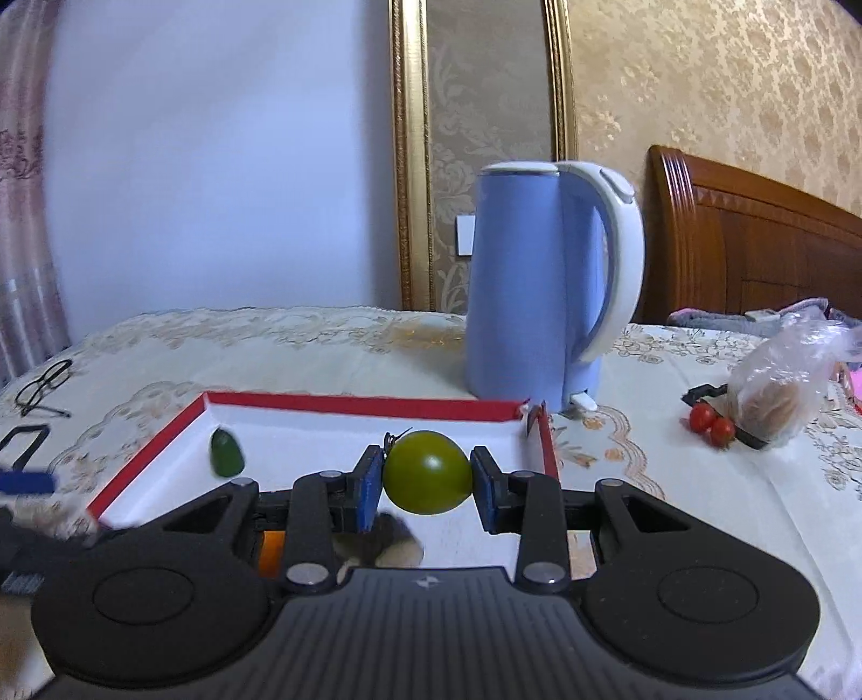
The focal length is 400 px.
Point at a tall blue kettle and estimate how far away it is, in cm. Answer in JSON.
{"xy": [546, 312], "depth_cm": 34.0}
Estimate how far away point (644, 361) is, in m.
0.468
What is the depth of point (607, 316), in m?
0.294
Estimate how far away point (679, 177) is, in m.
0.777
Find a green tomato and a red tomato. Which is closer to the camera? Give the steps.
Green tomato: at (426, 470), depth ≈ 12.8 cm
Red tomato: at (701, 417), depth ≈ 31.4 cm
Depths: 12.8 < 31.4
Closer to the camera: green tomato
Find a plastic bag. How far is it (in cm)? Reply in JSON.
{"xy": [767, 377], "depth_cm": 24.8}
